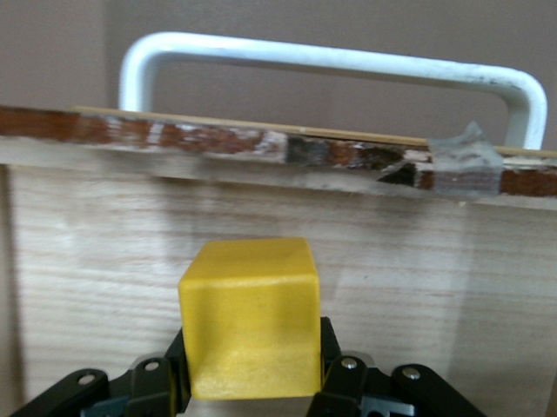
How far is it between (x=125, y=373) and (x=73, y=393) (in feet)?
0.067

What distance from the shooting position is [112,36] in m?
0.248

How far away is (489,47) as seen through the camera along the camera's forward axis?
25.9 centimetres

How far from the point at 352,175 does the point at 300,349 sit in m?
0.065

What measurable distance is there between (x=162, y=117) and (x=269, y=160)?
0.031m

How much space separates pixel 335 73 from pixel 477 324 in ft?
0.507

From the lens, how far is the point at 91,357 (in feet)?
0.584

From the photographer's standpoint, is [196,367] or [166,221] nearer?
[196,367]

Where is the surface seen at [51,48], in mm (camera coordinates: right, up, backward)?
(-171, 121, -249)

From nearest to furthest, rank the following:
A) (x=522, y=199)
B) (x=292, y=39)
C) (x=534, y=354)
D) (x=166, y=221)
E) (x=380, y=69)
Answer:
(x=522, y=199)
(x=380, y=69)
(x=166, y=221)
(x=534, y=354)
(x=292, y=39)

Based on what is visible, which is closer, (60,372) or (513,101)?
(513,101)

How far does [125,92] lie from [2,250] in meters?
0.106

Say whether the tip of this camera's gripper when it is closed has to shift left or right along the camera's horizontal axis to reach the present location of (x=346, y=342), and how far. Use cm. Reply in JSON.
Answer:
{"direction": "right", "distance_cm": 4.7}

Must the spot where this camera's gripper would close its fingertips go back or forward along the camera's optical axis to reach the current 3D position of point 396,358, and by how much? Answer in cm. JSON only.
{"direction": "forward", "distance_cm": 2.1}

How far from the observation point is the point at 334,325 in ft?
0.588

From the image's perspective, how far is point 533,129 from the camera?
0.133 metres

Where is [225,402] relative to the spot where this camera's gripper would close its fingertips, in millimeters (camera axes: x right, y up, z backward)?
(-19, -47, -20)

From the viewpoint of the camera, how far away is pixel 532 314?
0.602ft

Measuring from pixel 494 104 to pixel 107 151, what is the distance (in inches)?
11.45

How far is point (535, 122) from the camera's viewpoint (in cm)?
13.3

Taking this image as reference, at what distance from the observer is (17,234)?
164 millimetres

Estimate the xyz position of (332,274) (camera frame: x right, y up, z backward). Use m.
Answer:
(0.026, -0.033, -0.174)

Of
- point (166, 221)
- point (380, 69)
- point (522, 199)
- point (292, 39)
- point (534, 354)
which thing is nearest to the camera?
point (522, 199)

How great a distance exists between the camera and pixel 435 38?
10.09 inches

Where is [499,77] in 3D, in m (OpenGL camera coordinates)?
(0.084, 0.051, -0.128)

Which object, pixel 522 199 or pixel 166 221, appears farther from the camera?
pixel 166 221

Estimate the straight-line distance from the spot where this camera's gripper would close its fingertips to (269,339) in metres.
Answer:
0.048
